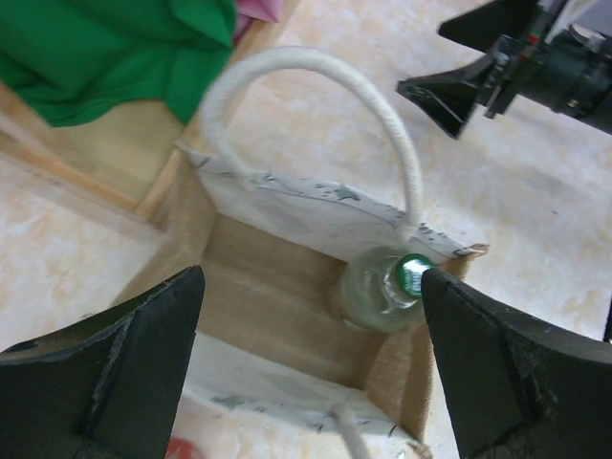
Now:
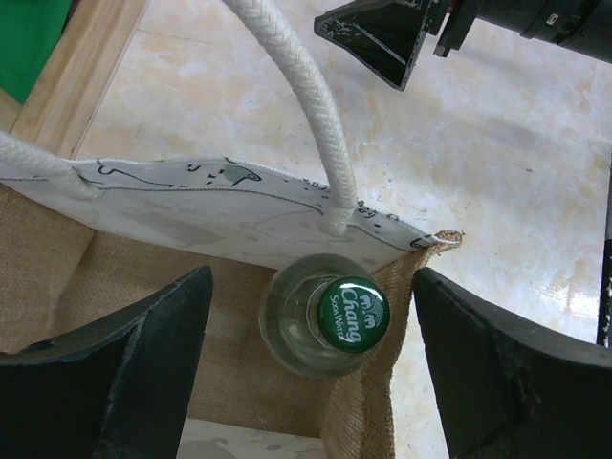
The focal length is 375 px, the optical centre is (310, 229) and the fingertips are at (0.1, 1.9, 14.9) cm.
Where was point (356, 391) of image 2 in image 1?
[404, 347]
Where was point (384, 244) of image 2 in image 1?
[434, 251]
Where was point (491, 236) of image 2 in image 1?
[516, 260]
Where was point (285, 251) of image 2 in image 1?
[356, 248]
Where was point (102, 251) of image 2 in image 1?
[221, 230]
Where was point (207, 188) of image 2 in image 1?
[322, 199]
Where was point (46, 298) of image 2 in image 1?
[199, 253]
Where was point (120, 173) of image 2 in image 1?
[276, 181]
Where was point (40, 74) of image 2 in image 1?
[200, 100]
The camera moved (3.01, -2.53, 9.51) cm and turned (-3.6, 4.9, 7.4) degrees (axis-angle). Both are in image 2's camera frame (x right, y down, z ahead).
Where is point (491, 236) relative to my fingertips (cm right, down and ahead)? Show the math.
Match in image 1: (516, 260)
Lens distortion: small
With the camera's turn undone = (516, 260) rotated by (3.6, -4.9, -7.4) degrees = (477, 212)
Disparity in y = 212 - 236 = -24 px
Pixels from centre = 212 - 229 = -17 px
Depth = (focal length × move down - pixels from centre × move ahead) / disparity = (375 × (-2.53) - (-17) × 9.51) / (-24) = (-948.75 - (-161.67)) / (-24) = -787.08 / (-24) = 32.8 cm
Right of the camera = (x - centre x) × depth / focal length = (491 - 310) × 32.8 / 375 = 15.8 cm
Down from the camera = (y - centre y) × depth / focal length = (236 - 229) × 32.8 / 375 = 0.6 cm
Offset = (right, down, depth) - fingertips = (15.8, 0.6, 32.8) - (0.1, 1.9, 14.9) = (15.7, -1.3, 17.9) cm
Between the fingers? no
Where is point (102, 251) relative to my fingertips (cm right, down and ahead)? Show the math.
Match in image 1: (221, 230)
Lens distortion: small
With the camera's turn undone = (221, 230) rotated by (3.6, -4.9, -7.4) degrees = (186, 220)
Disparity in x = 186 - 102 = 84 px
Pixels from centre = 186 - 310 = -124 px
Depth = (focal length × move right - pixels from centre × move ahead) / disparity = (375 × 3.01 - (-124) × 9.51) / 84 = (1128.75 - (-1179.24)) / 84 = 2307.99 / 84 = 27.5 cm
Right of the camera = (x - centre x) × depth / focal length = (102 - 310) × 27.5 / 375 = -15.3 cm
Down from the camera = (y - centre y) × depth / focal length = (251 - 229) × 27.5 / 375 = 1.6 cm
Offset = (right, down, depth) - fingertips = (-15.3, 1.6, 27.5) - (0.1, 1.9, 14.9) = (-15.4, -0.3, 12.6) cm
Between the fingers? no
